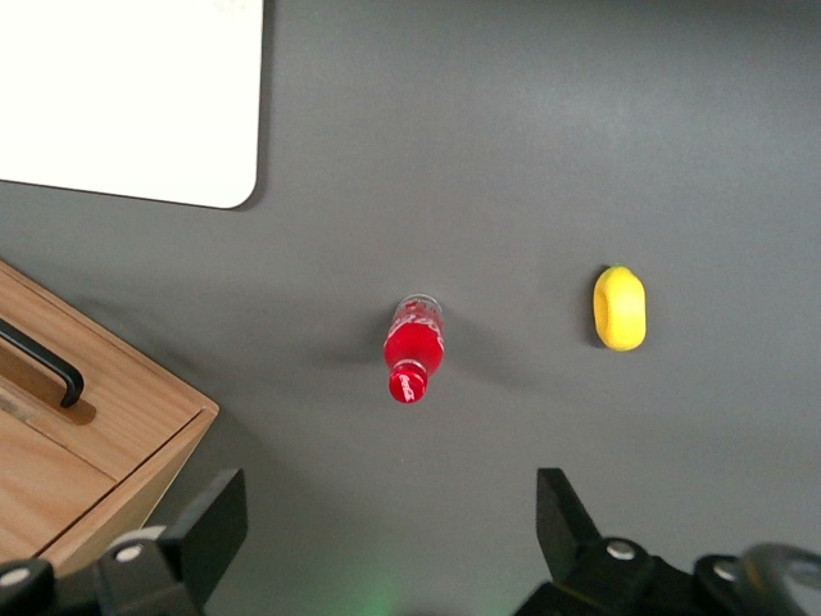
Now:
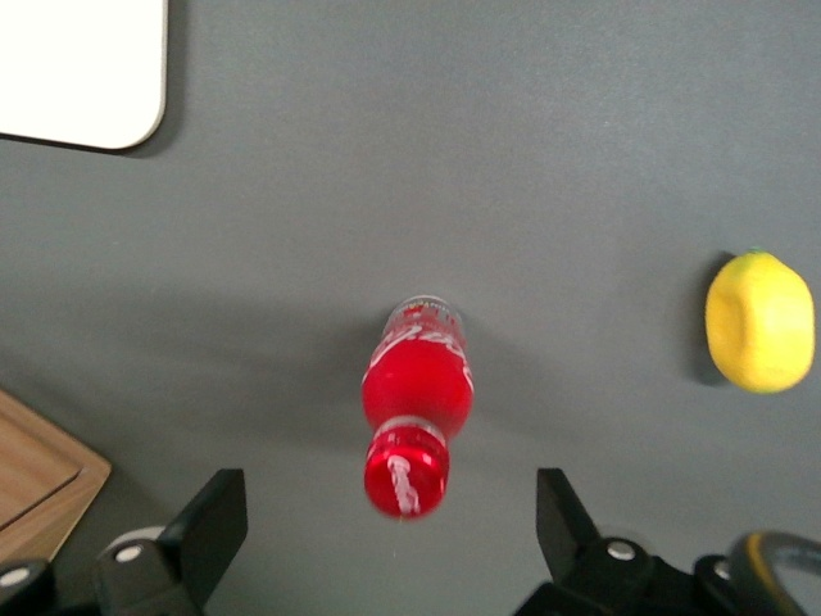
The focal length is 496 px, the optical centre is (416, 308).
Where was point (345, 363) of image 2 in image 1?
[369, 337]
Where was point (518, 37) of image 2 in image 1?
[472, 138]
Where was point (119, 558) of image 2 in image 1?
on the gripper
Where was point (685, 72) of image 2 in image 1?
[574, 157]
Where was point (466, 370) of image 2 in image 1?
[440, 340]
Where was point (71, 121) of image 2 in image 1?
[197, 191]
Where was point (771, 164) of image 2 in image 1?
[629, 211]
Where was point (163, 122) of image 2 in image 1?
[254, 191]
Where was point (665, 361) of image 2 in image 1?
[570, 332]
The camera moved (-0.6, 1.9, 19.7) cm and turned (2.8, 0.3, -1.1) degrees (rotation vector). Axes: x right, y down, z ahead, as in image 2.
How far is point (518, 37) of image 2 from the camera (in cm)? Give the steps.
In image 1: (472, 138)
Lens distortion: small
Without the rotation = (472, 138) rotated by (-2.8, -0.3, 1.1) degrees = (472, 166)
Parallax in y = 166 − 37 = 129 px
Pixels from centre = 166 − 308 = -142 px
Depth = (focal length × move down − pixels from centre × move ahead) / parallax = (496 × 1.9 − (-142) × 19.7) / 129 = (942.4 − (-2797.4)) / 129 = 3739.8 / 129 = 29.0 cm
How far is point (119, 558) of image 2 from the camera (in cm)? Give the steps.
In image 1: it moves with the camera, so can't triangulate
Estimated depth ≈ 9.4 cm
